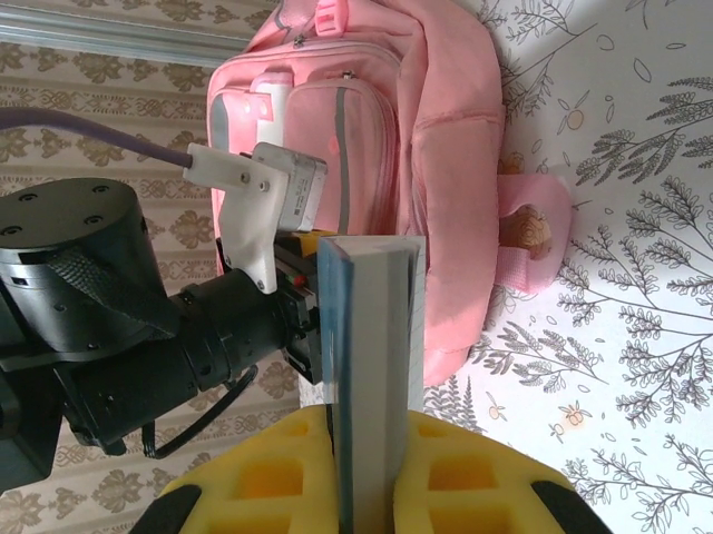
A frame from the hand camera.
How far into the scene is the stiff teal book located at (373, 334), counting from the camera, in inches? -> about 2.4 inches
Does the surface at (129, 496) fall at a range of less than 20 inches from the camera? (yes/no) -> no
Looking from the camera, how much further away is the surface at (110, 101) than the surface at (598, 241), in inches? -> about 20.4 inches
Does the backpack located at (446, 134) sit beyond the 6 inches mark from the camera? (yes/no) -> yes
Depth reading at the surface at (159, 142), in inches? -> about 29.3 inches
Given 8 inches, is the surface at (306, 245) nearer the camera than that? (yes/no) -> no
